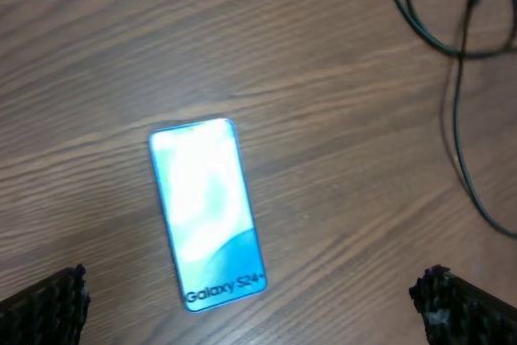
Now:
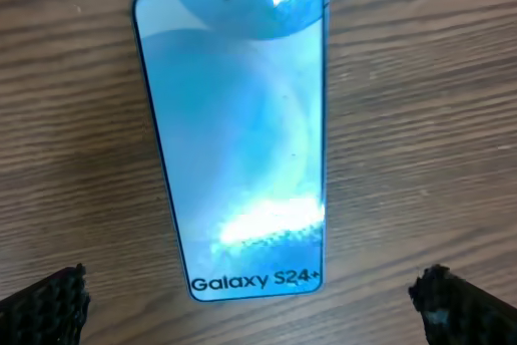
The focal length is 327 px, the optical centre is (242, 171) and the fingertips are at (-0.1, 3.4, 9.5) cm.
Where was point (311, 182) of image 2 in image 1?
[245, 215]
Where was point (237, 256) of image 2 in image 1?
[212, 270]
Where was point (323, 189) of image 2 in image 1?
[251, 218]
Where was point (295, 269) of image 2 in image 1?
[248, 274]
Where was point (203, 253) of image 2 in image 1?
[191, 271]
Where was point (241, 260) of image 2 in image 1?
[215, 273]
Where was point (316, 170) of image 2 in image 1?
[246, 209]
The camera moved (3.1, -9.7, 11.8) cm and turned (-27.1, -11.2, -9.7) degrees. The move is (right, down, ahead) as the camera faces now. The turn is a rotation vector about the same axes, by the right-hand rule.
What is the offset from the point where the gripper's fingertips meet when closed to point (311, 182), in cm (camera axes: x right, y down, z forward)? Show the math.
Match in image 1: (245, 215)
Lens distortion: small
Corrected for the turn = (245, 215) rotated by (27.1, 11.2, 9.7) degrees = (319, 61)
Parallax in y = 61 - 182 = -121 px
Pixels from centre = 61 - 171 = -110 px
Depth = (focal length * move down - pixels from centre * move ahead) / parallax = (327 * (-9.7) - (-110) * 11.8) / (-121) = (-3171.9 - (-1298)) / (-121) = -1873.9 / (-121) = 15.5 cm
Right of the camera = (x - centre x) * depth / focal length = (311 - 242) * 15.5 / 327 = 3.3 cm
Down from the camera = (y - centre y) * depth / focal length = (182 - 171) * 15.5 / 327 = 0.5 cm
From the fingertips = (right, down, depth) - fingertips = (3.3, 0.5, 15.5) - (-0.1, 3.4, 9.5) = (3.4, -2.9, 6.0) cm
If I closed now, would that point be between the fingertips? no
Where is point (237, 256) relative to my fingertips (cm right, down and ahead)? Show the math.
Match in image 1: (212, 270)
Lens distortion: small
Corrected for the turn = (212, 270) rotated by (27.1, 11.2, 9.7) degrees = (274, 111)
Parallax in y = 111 - 256 = -145 px
Pixels from centre = 111 - 171 = -60 px
Depth = (focal length * move down - pixels from centre * move ahead) / parallax = (327 * (-9.7) - (-60) * 11.8) / (-145) = (-3171.9 - (-708)) / (-145) = -2463.9 / (-145) = 17.0 cm
Right of the camera = (x - centre x) * depth / focal length = (237 - 242) * 17.0 / 327 = -0.3 cm
Down from the camera = (y - centre y) * depth / focal length = (256 - 171) * 17.0 / 327 = 4.4 cm
From the fingertips = (right, down, depth) - fingertips = (-0.3, 4.4, 17.0) - (-0.1, 3.4, 9.5) = (-0.2, 1.0, 7.5) cm
If I closed now, would that point be between the fingertips? no
